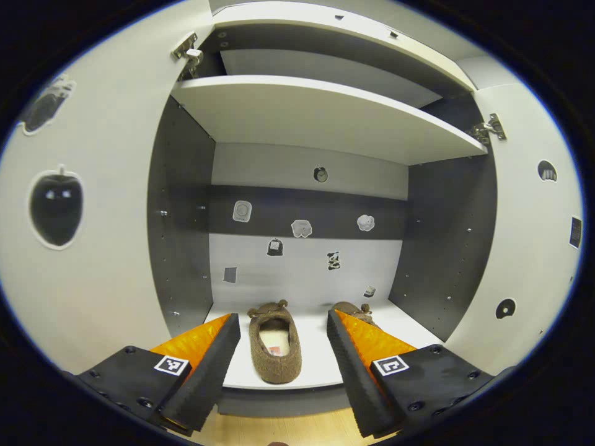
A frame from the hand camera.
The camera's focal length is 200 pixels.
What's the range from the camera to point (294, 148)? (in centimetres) 43.7 centimetres
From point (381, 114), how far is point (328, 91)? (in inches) 3.7 inches
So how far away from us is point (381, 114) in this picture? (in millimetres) 229 millimetres
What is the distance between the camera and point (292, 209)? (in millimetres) 457 millimetres
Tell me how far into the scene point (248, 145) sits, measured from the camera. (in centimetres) 41.5 centimetres
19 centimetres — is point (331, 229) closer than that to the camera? no
